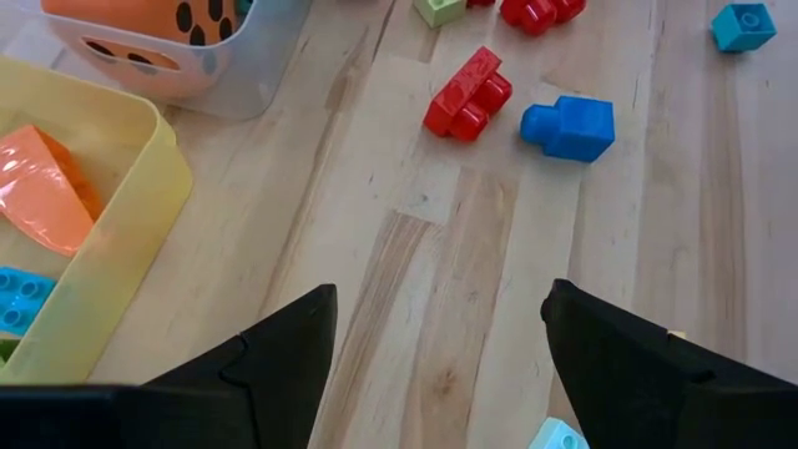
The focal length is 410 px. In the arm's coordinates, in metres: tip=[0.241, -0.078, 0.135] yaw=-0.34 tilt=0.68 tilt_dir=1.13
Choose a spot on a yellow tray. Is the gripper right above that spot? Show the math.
Yellow tray: pixel (109, 125)
Going straight down, the gripper lands at: (400, 335)
Error right in the image ≈ -0.195 m
Error up in the image ≈ 0.131 m
Image right, in the arm's axes = (cos(yaw), sin(yaw)) = (cos(-0.34), sin(-0.34)) = (0.943, -0.333)
Image up, in the arm's axes = (-sin(yaw), cos(yaw)) = (0.333, 0.943)
Move = error right * image right + error up * image up = -0.195 * (0.943, -0.333) + 0.131 * (0.333, 0.943) = (-0.140, 0.188) m
New position = tip + move = (0.241, -0.078) + (-0.140, 0.188) = (0.101, 0.110) m
Distance to move = sqrt((-0.140)^2 + 0.188^2) = 0.234 m
Lined up (within 0.02 m)? 0.234 >= 0.02, so no
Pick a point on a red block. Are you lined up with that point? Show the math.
Red block: pixel (471, 97)
Going straight down, the gripper lands at: (400, 335)
Error right in the image ≈ 0.047 m
Error up in the image ≈ 0.160 m
Image right, in the arm's axes = (cos(yaw), sin(yaw)) = (cos(-0.34), sin(-0.34)) = (0.943, -0.333)
Image up, in the arm's axes = (-sin(yaw), cos(yaw)) = (0.333, 0.943)
Move = error right * image right + error up * image up = 0.047 * (0.943, -0.333) + 0.160 * (0.333, 0.943) = (0.098, 0.135) m
New position = tip + move = (0.241, -0.078) + (0.098, 0.135) = (0.339, 0.057) m
Distance to move = sqrt(0.098^2 + 0.135^2) = 0.167 m
Lined up (within 0.02 m)? 0.167 >= 0.02, so no
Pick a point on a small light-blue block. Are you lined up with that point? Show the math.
Small light-blue block: pixel (26, 287)
Going straight down, the gripper lands at: (400, 335)
Error right in the image ≈ -0.215 m
Error up in the image ≈ 0.023 m
Image right, in the arm's axes = (cos(yaw), sin(yaw)) = (cos(-0.34), sin(-0.34)) = (0.943, -0.333)
Image up, in the arm's axes = (-sin(yaw), cos(yaw)) = (0.333, 0.943)
Move = error right * image right + error up * image up = -0.215 * (0.943, -0.333) + 0.023 * (0.333, 0.943) = (-0.195, 0.093) m
New position = tip + move = (0.241, -0.078) + (-0.195, 0.093) = (0.046, 0.015) m
Distance to move = sqrt((-0.195)^2 + 0.093^2) = 0.216 m
Lined up (within 0.02 m)? 0.216 >= 0.02, so no
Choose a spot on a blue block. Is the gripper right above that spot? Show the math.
Blue block: pixel (571, 126)
Going straight down, the gripper lands at: (400, 335)
Error right in the image ≈ 0.112 m
Error up in the image ≈ 0.135 m
Image right, in the arm's axes = (cos(yaw), sin(yaw)) = (cos(-0.34), sin(-0.34)) = (0.943, -0.333)
Image up, in the arm's axes = (-sin(yaw), cos(yaw)) = (0.333, 0.943)
Move = error right * image right + error up * image up = 0.112 * (0.943, -0.333) + 0.135 * (0.333, 0.943) = (0.151, 0.090) m
New position = tip + move = (0.241, -0.078) + (0.151, 0.090) = (0.392, 0.012) m
Distance to move = sqrt(0.151^2 + 0.090^2) = 0.176 m
Lined up (within 0.02 m)? 0.176 >= 0.02, so no
